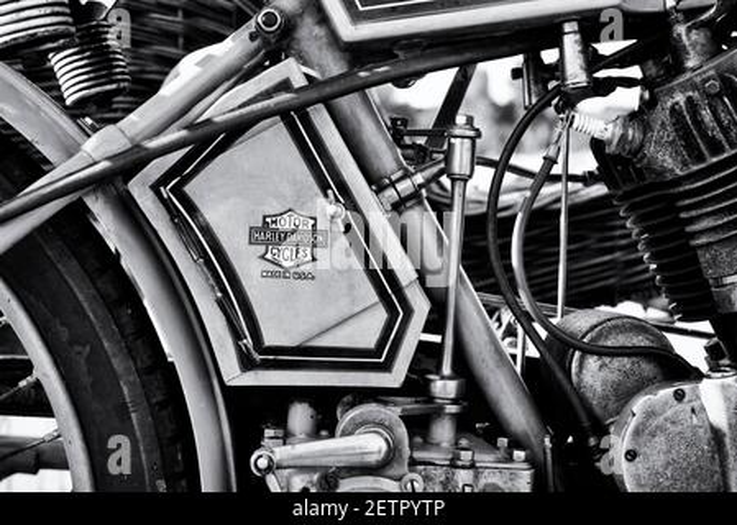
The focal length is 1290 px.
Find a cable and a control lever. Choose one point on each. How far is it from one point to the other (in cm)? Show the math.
Cable: pixel (503, 279), depth ≈ 101.0 cm
Control lever: pixel (347, 447), depth ≈ 96.8 cm
Gap across the image ≈ 17.5 cm
Depth gap = 101.0 − 96.8 = 4.2 cm
Distance = √(gap across the image² + depth gap²) = √(17.5² + 4.2²) = 18.0 cm
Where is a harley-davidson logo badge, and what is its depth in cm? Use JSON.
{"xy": [289, 238], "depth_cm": 98.7}
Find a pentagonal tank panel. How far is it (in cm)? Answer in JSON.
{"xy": [288, 251], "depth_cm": 98.8}
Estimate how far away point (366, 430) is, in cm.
97.5
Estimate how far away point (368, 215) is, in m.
0.994
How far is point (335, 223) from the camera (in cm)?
98.8
